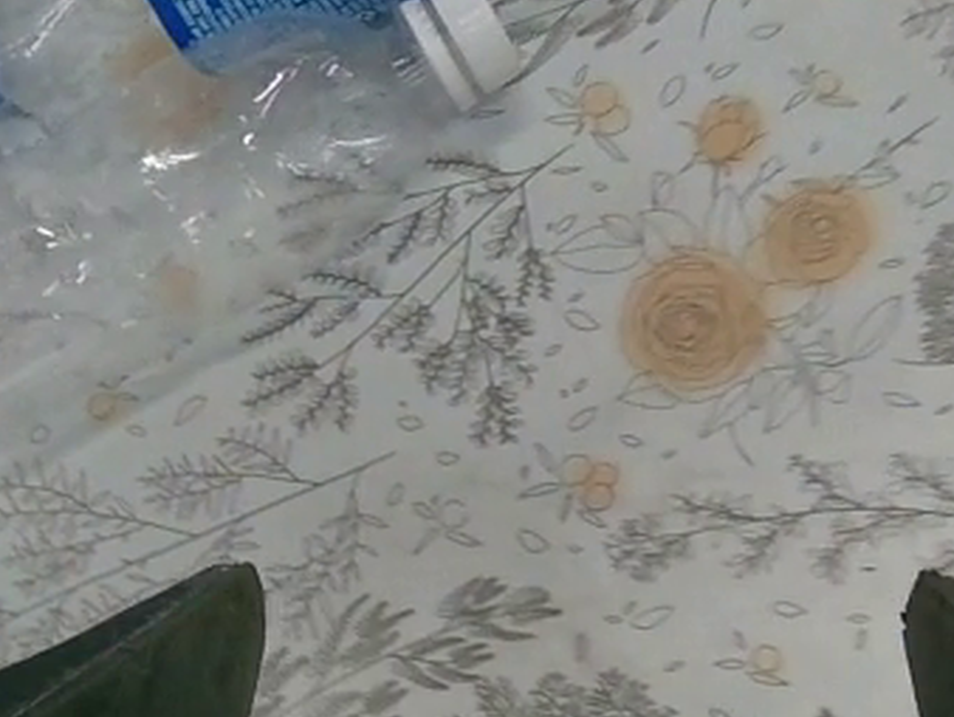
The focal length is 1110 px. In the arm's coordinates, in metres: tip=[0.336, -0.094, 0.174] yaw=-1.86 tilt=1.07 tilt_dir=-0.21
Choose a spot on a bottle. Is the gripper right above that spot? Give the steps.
Bottle: at (88, 269)
Where the gripper would land: (671, 637)
Gap right in the image ≈ -0.180 m
Gap up in the image ≈ 0.112 m
Image right, in the arm's axes = (cos(yaw), sin(yaw)) = (cos(-1.86), sin(-1.86)) = (-0.285, -0.958)
Image up, in the arm's axes = (-sin(yaw), cos(yaw)) = (0.958, -0.285)
Move = gap right × image right + gap up × image up = -0.180 × (-0.285, -0.958) + 0.112 × (0.958, -0.285) = (0.159, 0.141) m
Goal = tip + move = (0.336, -0.094) + (0.159, 0.141) = (0.495, 0.047) m
Distance to move = √(0.159² + 0.141²) = 0.213 m
Lined up (within 0.02 m)? 0.213 ≥ 0.02, so no
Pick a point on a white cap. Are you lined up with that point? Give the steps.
White cap: at (458, 32)
Where the gripper would land: (671, 637)
Gap right in the image ≈ -0.049 m
Gap up in the image ≈ 0.149 m
Image right, in the arm's axes = (cos(yaw), sin(yaw)) = (cos(-1.86), sin(-1.86)) = (-0.285, -0.958)
Image up, in the arm's axes = (-sin(yaw), cos(yaw)) = (0.958, -0.285)
Move = gap right × image right + gap up × image up = -0.049 × (-0.285, -0.958) + 0.149 × (0.958, -0.285) = (0.157, 0.004) m
Goal = tip + move = (0.336, -0.094) + (0.157, 0.004) = (0.493, -0.090) m
Distance to move = √(0.157² + 0.004²) = 0.157 m
Lined up (within 0.02 m)? 0.157 ≥ 0.02, so no
